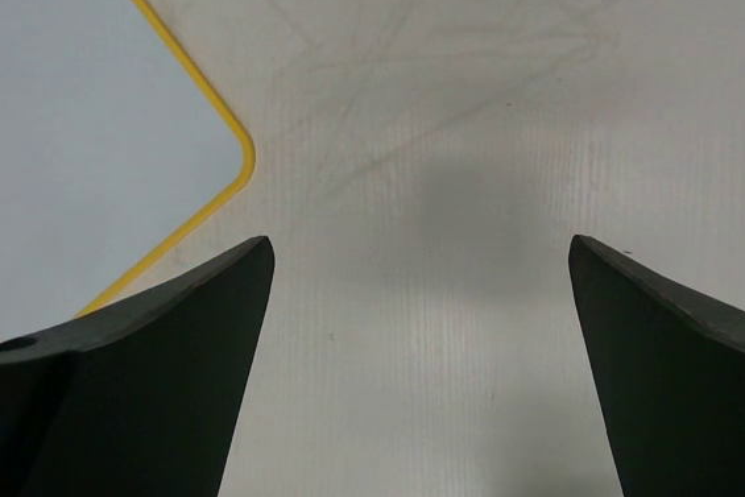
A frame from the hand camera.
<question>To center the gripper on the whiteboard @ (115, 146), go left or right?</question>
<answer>Left.</answer>
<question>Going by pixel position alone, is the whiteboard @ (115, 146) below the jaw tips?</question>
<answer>No.</answer>
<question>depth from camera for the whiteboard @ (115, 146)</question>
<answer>33.0 cm.</answer>
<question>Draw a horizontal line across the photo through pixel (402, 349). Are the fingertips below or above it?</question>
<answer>Above.</answer>
